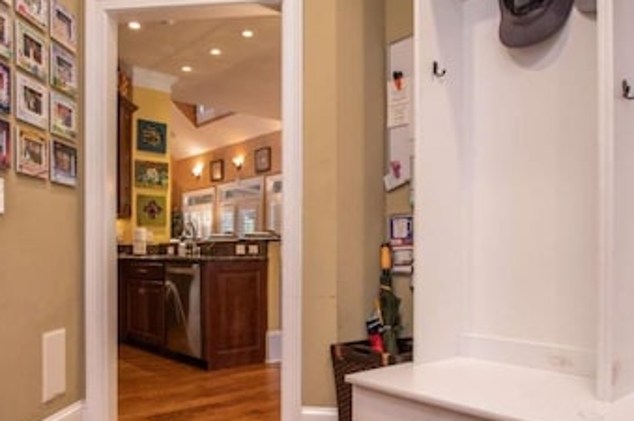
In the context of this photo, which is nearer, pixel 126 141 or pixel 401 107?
pixel 401 107

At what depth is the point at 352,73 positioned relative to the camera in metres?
2.34

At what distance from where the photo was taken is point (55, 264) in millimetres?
2082

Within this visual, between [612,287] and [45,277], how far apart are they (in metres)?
2.01

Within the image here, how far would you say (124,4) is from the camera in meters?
2.34

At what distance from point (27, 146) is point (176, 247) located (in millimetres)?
3038

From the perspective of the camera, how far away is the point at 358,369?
2058mm

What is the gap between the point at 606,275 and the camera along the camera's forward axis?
1.43 m

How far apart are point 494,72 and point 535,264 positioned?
734 millimetres

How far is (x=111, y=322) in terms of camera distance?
2271 mm

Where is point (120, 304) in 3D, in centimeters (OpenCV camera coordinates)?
(-207, 99, 519)

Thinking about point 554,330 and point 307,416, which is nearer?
point 554,330

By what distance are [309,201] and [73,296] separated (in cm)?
113

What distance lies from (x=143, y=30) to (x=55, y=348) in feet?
10.8

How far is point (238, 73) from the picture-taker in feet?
18.9

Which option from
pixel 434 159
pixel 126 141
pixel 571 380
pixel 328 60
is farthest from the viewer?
pixel 126 141

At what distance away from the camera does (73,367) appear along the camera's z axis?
84.9 inches

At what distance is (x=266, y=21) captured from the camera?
14.5 ft

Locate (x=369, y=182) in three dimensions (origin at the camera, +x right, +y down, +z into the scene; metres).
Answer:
(0.23, -0.12, 2.34)

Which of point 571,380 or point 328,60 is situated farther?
point 328,60

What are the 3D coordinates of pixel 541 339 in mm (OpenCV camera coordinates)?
(774, 454, 1779)

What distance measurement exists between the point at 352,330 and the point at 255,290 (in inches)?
88.3

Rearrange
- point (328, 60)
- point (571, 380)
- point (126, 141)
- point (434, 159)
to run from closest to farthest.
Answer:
point (571, 380)
point (434, 159)
point (328, 60)
point (126, 141)
